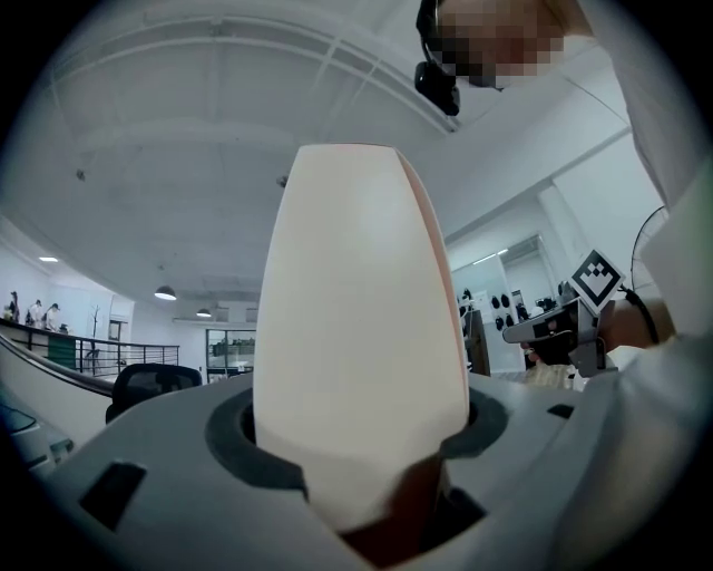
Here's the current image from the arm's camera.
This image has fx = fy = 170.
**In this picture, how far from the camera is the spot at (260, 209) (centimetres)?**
About 276.2 centimetres.

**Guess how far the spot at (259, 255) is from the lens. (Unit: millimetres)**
About 4046 millimetres.

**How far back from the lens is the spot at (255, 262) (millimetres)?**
About 4273 millimetres.

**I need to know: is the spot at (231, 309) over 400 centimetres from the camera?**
Yep.

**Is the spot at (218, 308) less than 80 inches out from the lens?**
Nope.

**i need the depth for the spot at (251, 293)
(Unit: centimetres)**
About 574.8 centimetres.

